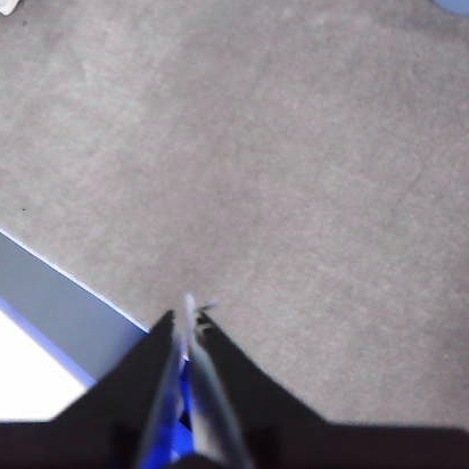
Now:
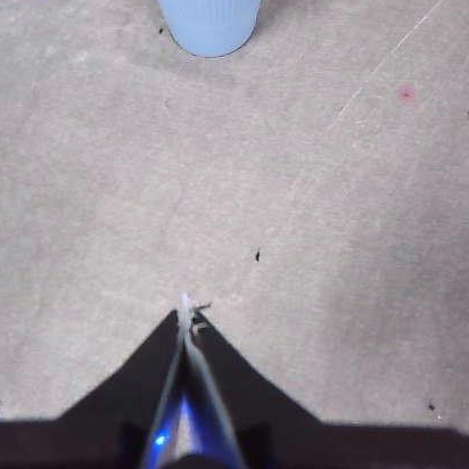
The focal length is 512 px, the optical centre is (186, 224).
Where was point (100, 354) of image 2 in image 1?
[312, 329]
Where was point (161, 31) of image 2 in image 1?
out of view
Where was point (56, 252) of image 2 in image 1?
[275, 219]
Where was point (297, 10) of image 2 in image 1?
out of view
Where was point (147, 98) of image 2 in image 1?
[390, 63]
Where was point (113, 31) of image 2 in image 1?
out of view
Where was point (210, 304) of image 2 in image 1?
[443, 297]
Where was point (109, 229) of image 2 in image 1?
[333, 202]
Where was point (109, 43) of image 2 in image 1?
[352, 3]
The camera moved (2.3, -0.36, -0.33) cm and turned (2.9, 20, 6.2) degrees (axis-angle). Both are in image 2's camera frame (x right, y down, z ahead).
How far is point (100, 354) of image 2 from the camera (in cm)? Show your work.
In image 1: (312, 329)
Lens distortion: small
Without the rotation = (312, 329) rotated by (-2.9, -20, -6.2) degrees = (143, 349)
Disparity in x = 143 - 100 = 43 px
Pixels from centre = 143 - 186 = -43 px
Depth = (focal length * move right - pixels from centre * move ahead) / disparity = (512 * 2.3 - (-43) * (-0.33)) / 43 = (1177.6 - 14.19) / 43 = 1163.41 / 43 = 27.1 cm
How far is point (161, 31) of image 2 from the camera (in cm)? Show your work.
In image 1: out of view, so can't triangulate
Depth ≈ 33.9 cm
